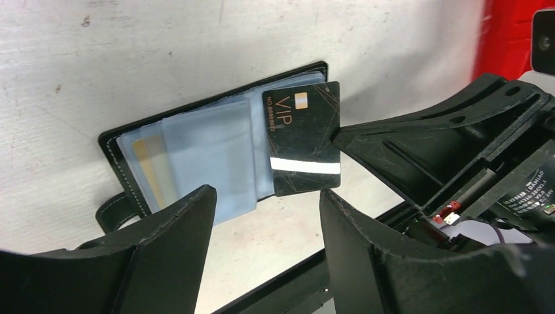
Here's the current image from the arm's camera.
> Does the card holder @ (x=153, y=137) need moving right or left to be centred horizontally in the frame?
right
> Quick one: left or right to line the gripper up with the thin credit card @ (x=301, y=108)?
right
